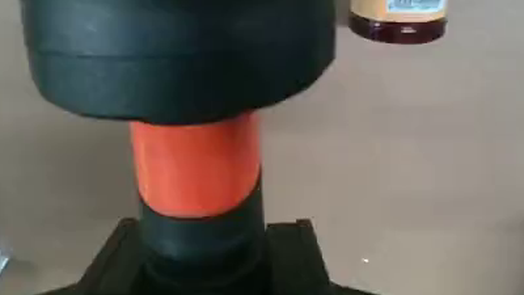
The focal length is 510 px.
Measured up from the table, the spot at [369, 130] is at 0 mm.
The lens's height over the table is 257 mm.
